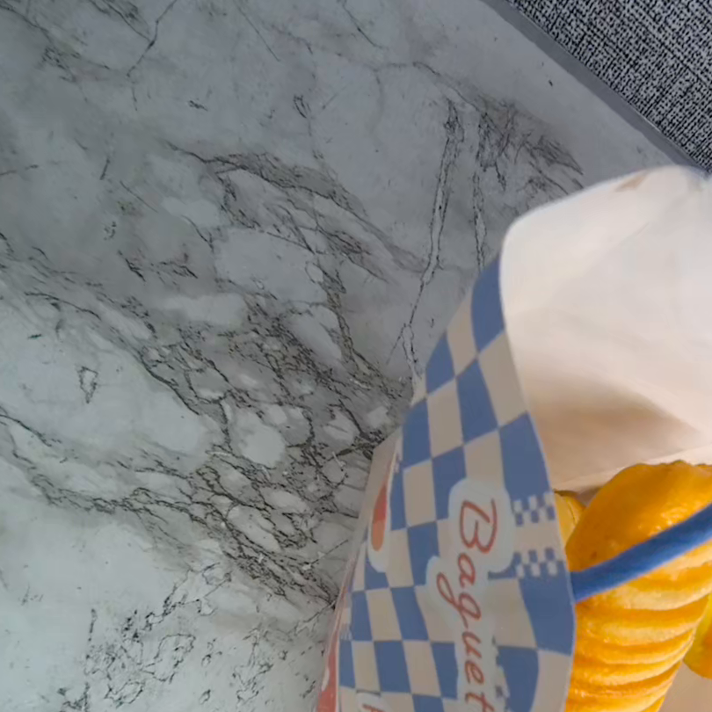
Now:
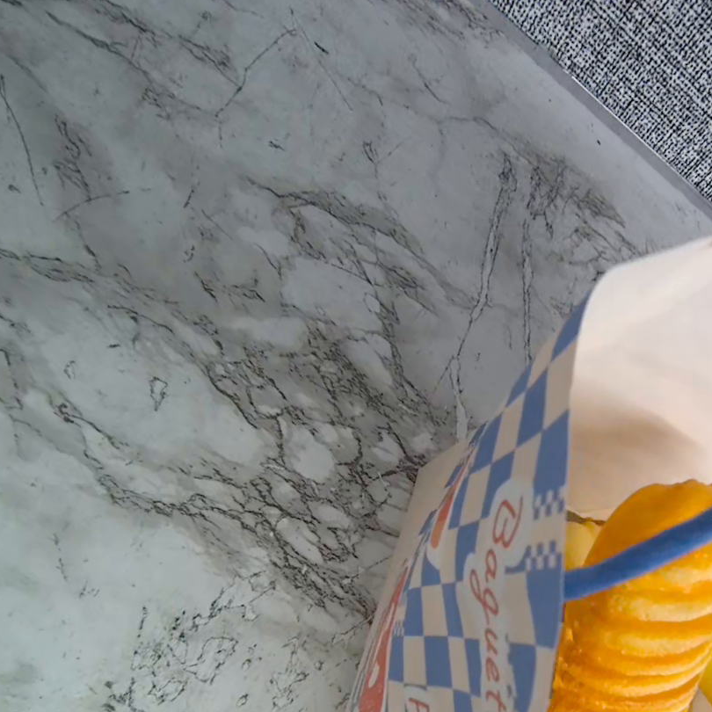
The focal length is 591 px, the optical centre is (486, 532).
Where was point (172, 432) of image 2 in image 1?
[108, 424]
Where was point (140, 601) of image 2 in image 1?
[87, 604]
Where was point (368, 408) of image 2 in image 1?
[318, 385]
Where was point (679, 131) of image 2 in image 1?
[637, 66]
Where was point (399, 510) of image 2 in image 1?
[357, 490]
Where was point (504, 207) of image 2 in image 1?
[451, 159]
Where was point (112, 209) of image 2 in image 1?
[20, 187]
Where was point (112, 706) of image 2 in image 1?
out of view
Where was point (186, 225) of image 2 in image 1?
[105, 200]
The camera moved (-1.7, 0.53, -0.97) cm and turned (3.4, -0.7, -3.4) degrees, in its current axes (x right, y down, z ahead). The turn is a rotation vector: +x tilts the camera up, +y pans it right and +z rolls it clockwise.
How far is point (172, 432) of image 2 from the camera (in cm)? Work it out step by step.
Same point in image 1: (108, 424)
Lens distortion: small
Corrected for the turn = (108, 424) rotated by (-3.4, 0.7, 3.4) degrees = (128, 439)
Parallax in x = 128 - 172 = -44 px
Pixels from centre = 128 - 486 = -358 px
Depth = (focal length · move right - pixels from centre · move ahead) / parallax = (591 · (-1.7) - (-358) · (-0.97)) / (-44) = (-1004.7 - 347.26) / (-44) = -1351.96 / (-44) = 30.7 cm
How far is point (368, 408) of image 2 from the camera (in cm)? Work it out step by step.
Same point in image 1: (318, 385)
Lens distortion: small, but non-square pixels can throw off triangulation
Depth by eye ≈ 34.7 cm
